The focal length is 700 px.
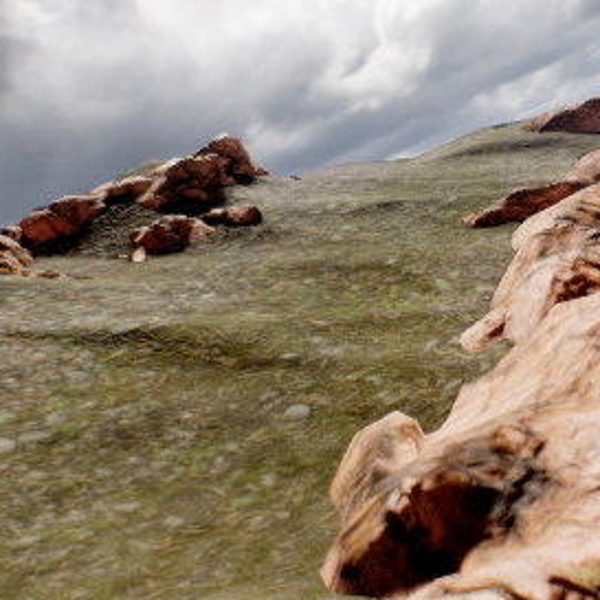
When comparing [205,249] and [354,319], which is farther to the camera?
[205,249]

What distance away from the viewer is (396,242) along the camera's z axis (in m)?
67.0

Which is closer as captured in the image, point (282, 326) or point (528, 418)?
point (528, 418)

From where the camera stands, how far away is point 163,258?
72.7m

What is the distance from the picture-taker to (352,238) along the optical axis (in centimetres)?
7046

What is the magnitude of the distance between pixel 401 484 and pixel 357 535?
2.03m

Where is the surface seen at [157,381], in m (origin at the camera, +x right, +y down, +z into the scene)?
(-7.30, 4.22, 41.31)

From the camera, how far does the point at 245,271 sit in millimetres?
64420

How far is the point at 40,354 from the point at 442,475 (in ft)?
97.1

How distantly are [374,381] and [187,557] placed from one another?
14.5 meters

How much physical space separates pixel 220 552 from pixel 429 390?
14128 mm

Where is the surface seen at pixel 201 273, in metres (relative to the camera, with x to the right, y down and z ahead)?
(-8.23, -2.57, 65.75)

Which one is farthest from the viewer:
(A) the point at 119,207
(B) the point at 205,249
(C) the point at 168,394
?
(A) the point at 119,207

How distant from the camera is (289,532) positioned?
88.8 feet

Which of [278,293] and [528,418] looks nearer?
[528,418]

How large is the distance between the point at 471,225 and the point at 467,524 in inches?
1968

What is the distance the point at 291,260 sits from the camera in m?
65.6

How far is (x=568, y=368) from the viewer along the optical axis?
94.0ft

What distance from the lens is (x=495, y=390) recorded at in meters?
32.0

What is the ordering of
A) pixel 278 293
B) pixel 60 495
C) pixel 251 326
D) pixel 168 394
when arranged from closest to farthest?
1. pixel 60 495
2. pixel 168 394
3. pixel 251 326
4. pixel 278 293

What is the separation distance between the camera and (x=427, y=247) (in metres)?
62.7

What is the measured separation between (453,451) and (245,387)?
52.0ft

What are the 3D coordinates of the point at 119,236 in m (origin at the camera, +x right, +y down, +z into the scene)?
(-18.26, -7.09, 79.50)
